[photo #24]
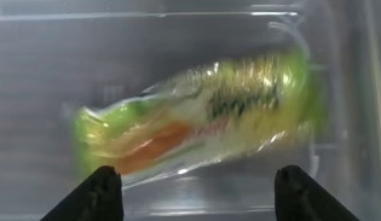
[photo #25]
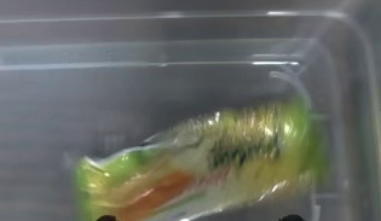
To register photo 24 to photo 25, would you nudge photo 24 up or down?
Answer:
Down.
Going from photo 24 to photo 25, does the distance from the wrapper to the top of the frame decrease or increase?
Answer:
Increase.
